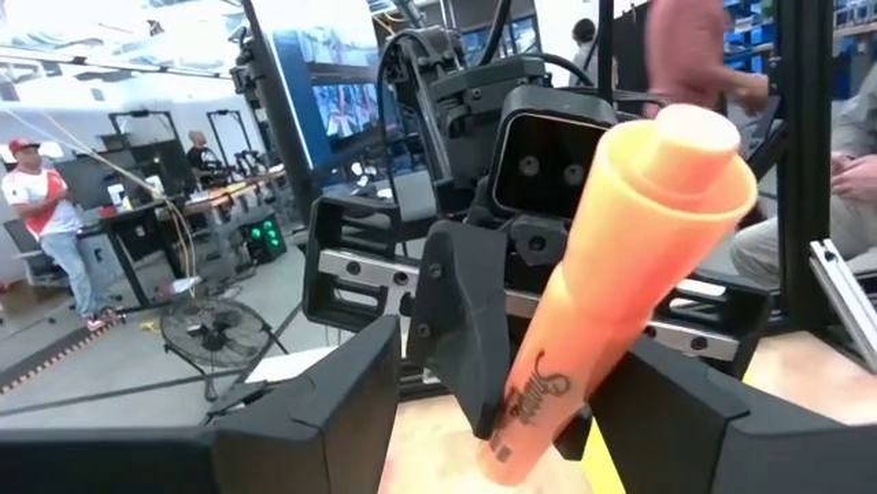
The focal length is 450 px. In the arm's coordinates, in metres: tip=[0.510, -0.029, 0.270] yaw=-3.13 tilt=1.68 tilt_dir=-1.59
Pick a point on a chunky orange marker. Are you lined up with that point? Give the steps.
Chunky orange marker: at (672, 187)
Going straight down, the gripper lands at: (494, 376)
Gap right in the image ≈ 0.023 m
Gap up in the image ≈ -0.053 m (as if seen from straight overhead; perspective puts the point's pixel above the landing spot)
Image right, in the arm's axes = (cos(yaw), sin(yaw)) = (cos(-3.13), sin(-3.13)) = (-1.000, -0.012)
Image up, in the arm's axes = (-sin(yaw), cos(yaw)) = (0.012, -1.000)
Move = gap right · image right + gap up · image up = 0.023 · (-1.000, -0.012) + (-0.053) · (0.012, -1.000) = (-0.024, 0.053) m
Target = tip + move = (0.510, -0.029) + (-0.024, 0.053) = (0.486, 0.024) m
Distance to move = √((-0.024)² + 0.053²) = 0.058 m
Lined up (within 0.02 m)? 0.058 ≥ 0.02, so no
